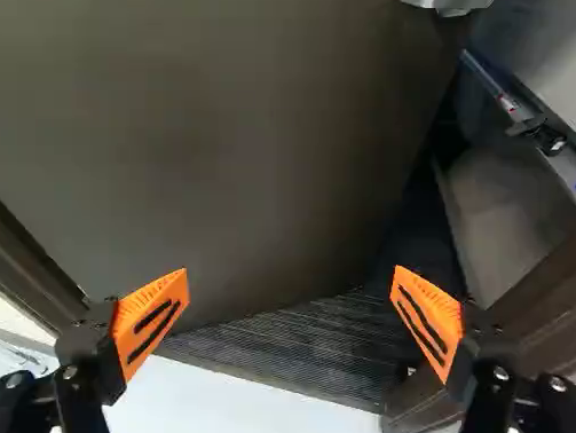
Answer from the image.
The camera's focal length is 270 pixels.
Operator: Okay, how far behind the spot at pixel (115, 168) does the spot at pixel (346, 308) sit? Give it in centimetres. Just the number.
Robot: 57.0
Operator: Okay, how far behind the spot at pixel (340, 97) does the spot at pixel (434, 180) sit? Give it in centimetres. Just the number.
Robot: 123.0
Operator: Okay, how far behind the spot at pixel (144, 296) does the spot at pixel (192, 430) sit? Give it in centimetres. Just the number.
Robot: 77.8
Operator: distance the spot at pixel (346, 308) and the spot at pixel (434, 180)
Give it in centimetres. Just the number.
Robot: 114.6
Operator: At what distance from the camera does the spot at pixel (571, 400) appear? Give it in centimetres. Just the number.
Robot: 9.4
